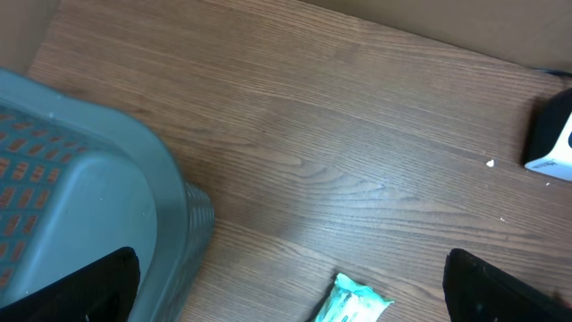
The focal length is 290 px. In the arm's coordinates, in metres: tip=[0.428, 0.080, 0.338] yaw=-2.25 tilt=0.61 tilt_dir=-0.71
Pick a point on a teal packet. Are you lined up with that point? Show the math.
Teal packet: pixel (354, 304)
Spot straight below the gripper: (282, 218)
Gap right in the picture ≈ 0.098 m
Gap up in the picture ≈ -0.111 m
Picture right, in the arm's axes = (cos(yaw), sin(yaw)) = (cos(-2.25), sin(-2.25)) = (-0.628, -0.778)
Picture up, in the arm's axes = (-sin(yaw), cos(yaw)) = (0.778, -0.628)
Move = gap right * picture right + gap up * picture up = 0.098 * (-0.628, -0.778) + (-0.111) * (0.778, -0.628) = (-0.148, -0.007) m
Goal = tip + move = (0.428, 0.080) + (-0.148, -0.007) = (0.280, 0.073) m
Length of the move = sqrt((-0.148)^2 + (-0.007)^2) = 0.148 m
Lined up (within 0.02 m)? 0.148 >= 0.02, so no
